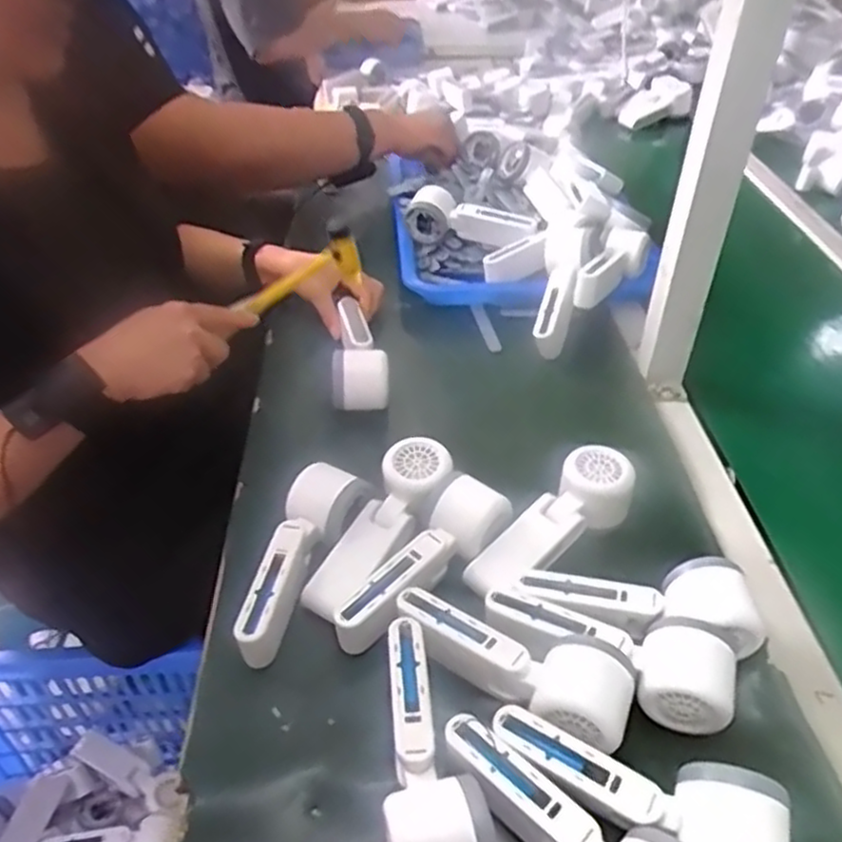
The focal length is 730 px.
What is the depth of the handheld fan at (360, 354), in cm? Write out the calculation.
Opposite edges: (352, 296), (352, 411)
True size ≈ 12.0 cm
Size in the image = 411 - 296 = 115 px
Depth = focal length × true size / size in the image = 730 × 12.0 / 115 = 76.2 cm
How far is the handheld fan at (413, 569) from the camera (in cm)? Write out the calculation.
Opposite edges: (340, 647), (496, 491)
True size ≈ 16.7 cm
Size in the image = √((496 - 340)² + (647 - 491)²) = 221 px
Depth = focal length × true size / size in the image = 730 × 16.7 / 221 = 55.2 cm
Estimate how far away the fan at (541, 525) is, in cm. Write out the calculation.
Opposite edges: (615, 449), (481, 597)
True size ≈ 16.3 cm
Size in the image = √((615 - 481)² + (597 - 449)²) = 200 px
Depth = focal length × true size / size in the image = 730 × 16.3 / 200 = 59.5 cm
